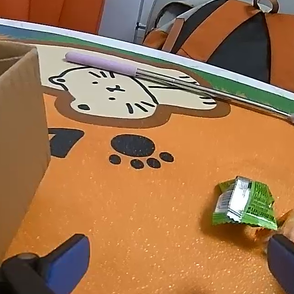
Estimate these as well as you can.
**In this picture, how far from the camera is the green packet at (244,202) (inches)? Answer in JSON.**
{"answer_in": 8.6}

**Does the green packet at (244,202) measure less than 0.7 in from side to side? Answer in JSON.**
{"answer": false}

